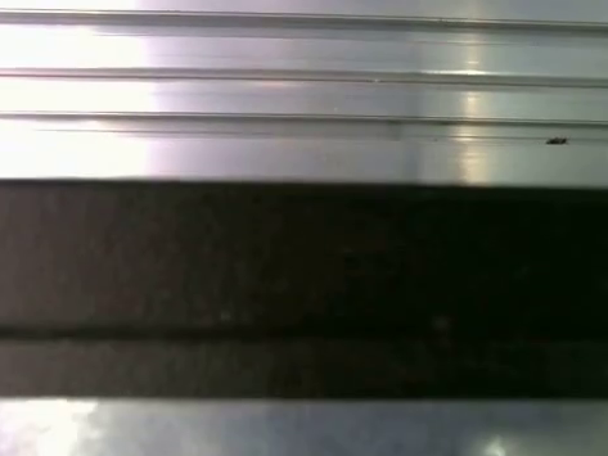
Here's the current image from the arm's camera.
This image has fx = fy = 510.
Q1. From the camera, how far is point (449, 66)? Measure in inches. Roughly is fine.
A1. 8 inches

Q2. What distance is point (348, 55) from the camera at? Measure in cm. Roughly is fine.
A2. 20 centimeters

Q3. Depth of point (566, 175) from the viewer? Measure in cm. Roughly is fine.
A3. 21 centimeters

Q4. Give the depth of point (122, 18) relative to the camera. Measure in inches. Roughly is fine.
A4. 8 inches

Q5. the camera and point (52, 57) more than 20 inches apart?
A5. no

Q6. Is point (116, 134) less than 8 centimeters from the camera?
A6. no

